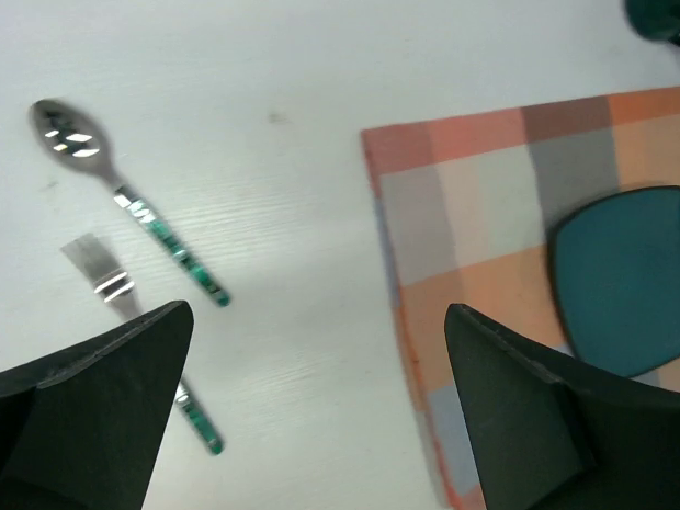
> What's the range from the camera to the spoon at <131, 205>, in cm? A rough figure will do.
Around 35 cm.
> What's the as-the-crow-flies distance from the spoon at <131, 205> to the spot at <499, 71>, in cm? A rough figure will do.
Around 37 cm.
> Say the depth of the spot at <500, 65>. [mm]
Around 429 mm.
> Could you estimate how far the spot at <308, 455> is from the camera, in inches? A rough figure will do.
Around 15 in.
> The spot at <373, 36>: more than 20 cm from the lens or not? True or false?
True.
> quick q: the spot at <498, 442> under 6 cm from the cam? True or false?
False.
